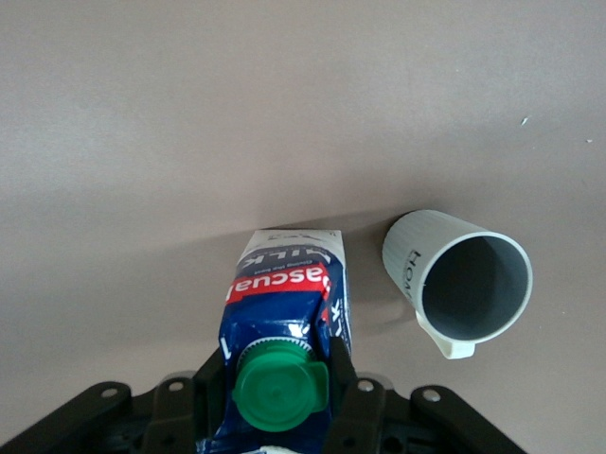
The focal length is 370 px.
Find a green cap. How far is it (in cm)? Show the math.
Location: (280, 388)
Edge pixels: (280, 340), (280, 430)
Size in pixels = 430 − 340 = 90 px
Physical size ≈ 3.2 cm
Distance from the camera = focal length × physical size ÷ size in pixels = 370 × 3.2 ÷ 90 = 13.2 cm
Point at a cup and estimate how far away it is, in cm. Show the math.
Location: (485, 274)
Edge pixels: (415, 212), (504, 330)
Size in pixels = √((504 − 415)² + (330 − 212)²) = 148 px
Physical size ≈ 11.5 cm
Distance from the camera = focal length × physical size ÷ size in pixels = 370 × 11.5 ÷ 148 = 28.8 cm
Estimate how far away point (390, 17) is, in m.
0.292
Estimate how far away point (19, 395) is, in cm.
34.5
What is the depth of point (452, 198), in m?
0.332
